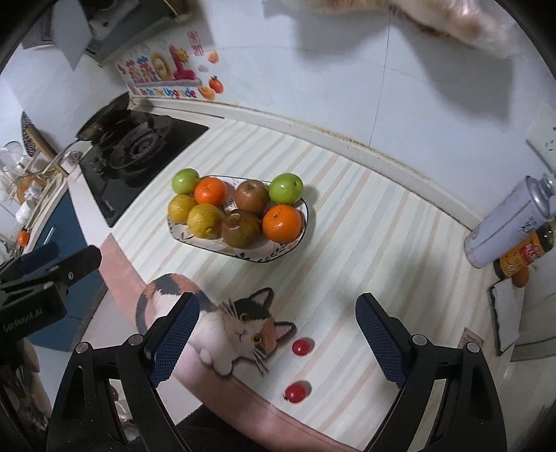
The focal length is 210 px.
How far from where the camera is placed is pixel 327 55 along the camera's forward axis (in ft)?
0.89

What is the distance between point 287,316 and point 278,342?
4.5cm

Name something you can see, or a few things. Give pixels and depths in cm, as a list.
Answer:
- oval patterned plate (276, 253): 34.4 cm

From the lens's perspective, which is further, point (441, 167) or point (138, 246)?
point (138, 246)

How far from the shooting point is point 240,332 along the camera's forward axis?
31.5cm

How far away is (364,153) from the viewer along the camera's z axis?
40.6cm

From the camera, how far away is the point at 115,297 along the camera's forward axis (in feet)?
1.19

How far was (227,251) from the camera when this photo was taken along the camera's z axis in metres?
0.35

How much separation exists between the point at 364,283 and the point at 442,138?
0.29 metres

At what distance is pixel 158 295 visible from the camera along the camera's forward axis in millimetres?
357

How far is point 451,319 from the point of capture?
0.882 feet

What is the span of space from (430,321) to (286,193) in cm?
33.2

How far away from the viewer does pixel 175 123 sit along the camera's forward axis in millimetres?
615

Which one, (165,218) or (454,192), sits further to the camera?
(165,218)

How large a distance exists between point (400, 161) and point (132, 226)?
0.62 m

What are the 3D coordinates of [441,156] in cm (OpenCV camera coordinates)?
(30.3, -14.7, 28.9)

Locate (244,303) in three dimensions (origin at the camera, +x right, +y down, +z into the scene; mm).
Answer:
(-52, 108, 336)

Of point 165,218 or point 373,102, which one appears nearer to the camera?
point 373,102
